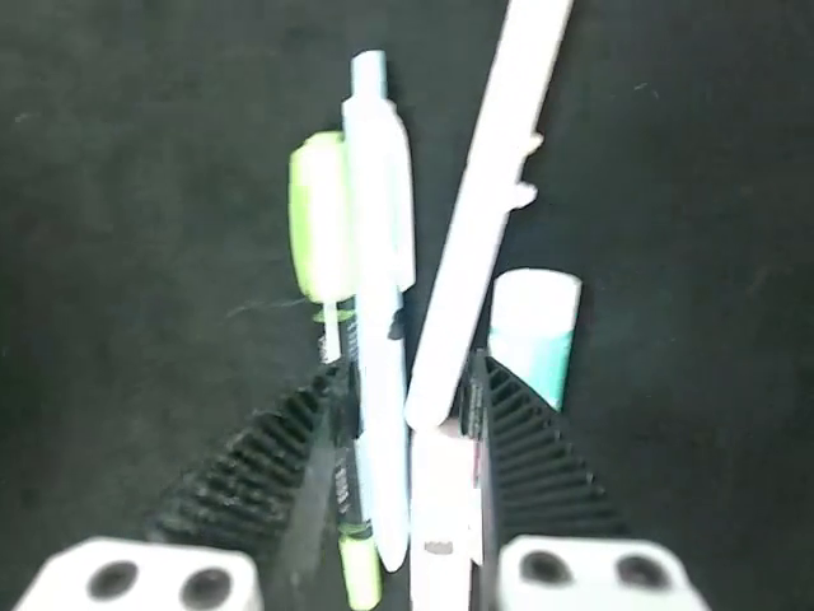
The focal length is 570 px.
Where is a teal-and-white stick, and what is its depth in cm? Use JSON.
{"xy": [534, 334], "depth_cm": 15.0}
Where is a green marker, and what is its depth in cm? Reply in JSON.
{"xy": [317, 217], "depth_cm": 14.6}
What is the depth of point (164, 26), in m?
0.146
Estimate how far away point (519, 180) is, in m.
0.153
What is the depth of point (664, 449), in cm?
17.3
